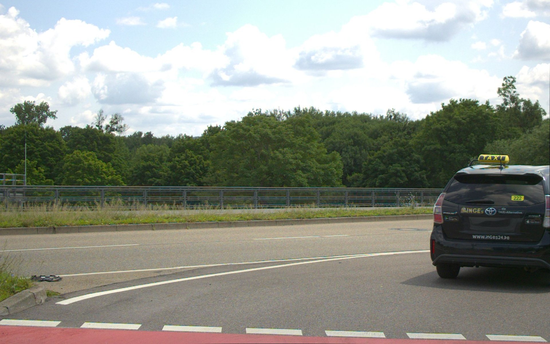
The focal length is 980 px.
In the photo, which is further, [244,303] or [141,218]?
[141,218]

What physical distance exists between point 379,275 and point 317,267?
1138 millimetres

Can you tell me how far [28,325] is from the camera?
8.73 meters

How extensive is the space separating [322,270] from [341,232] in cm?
899

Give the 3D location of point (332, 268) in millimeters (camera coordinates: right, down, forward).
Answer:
(859, 1438, 14280)

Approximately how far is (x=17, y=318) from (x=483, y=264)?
5.70m

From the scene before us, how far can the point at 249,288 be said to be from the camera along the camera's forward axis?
11590 millimetres

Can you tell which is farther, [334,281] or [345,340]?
[334,281]

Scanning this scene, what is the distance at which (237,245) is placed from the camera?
1804cm

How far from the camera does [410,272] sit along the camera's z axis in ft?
45.9

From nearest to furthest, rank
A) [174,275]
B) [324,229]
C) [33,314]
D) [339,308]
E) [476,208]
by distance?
[33,314] < [339,308] < [476,208] < [174,275] < [324,229]

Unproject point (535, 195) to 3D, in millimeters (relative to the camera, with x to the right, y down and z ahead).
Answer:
(3139, 318, 11743)

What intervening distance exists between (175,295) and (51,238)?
8976 mm

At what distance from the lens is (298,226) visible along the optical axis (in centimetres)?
2499

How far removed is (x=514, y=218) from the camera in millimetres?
11639

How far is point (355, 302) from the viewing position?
10.9m

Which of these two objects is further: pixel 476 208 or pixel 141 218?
pixel 141 218

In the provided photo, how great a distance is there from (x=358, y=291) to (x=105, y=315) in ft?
11.9

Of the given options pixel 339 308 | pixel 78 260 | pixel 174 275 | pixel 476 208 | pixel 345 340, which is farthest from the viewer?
pixel 78 260

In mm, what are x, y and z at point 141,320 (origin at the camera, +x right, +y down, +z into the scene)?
(-1235, 1414, 9171)

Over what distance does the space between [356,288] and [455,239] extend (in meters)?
1.36

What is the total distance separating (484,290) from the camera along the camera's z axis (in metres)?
12.3

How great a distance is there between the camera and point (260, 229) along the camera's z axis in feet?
75.8
